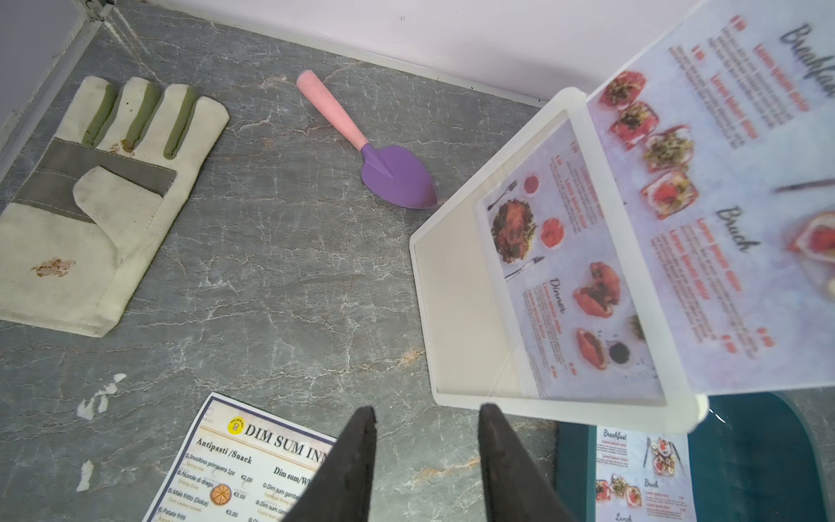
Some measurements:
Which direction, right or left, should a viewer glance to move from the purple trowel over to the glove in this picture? left
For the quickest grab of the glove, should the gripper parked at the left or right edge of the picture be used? left
